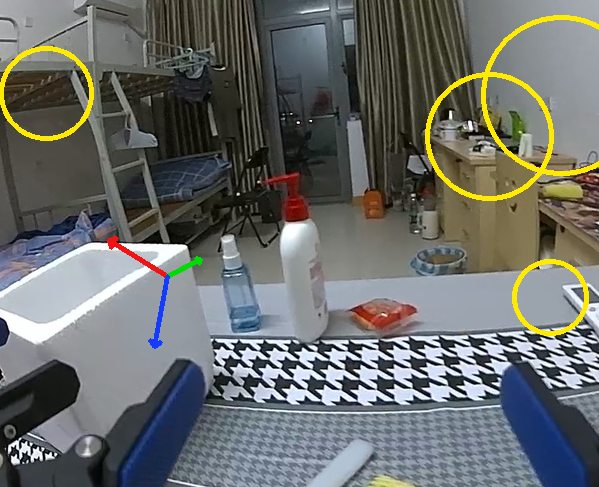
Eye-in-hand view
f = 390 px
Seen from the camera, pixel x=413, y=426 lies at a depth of 30 centimeters.
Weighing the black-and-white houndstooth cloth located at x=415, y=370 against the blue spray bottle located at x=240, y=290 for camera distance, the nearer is the black-and-white houndstooth cloth.
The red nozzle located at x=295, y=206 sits 43 centimeters from the camera.
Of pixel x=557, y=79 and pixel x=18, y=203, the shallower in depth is pixel x=557, y=79.
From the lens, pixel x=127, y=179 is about 336 centimeters away.
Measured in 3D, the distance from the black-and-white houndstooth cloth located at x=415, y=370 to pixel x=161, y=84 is 326 centimeters.
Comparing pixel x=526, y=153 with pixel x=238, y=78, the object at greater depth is pixel x=238, y=78.
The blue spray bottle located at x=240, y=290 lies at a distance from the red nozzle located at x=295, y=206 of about 13 centimeters.
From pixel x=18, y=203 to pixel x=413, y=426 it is 281 centimeters.
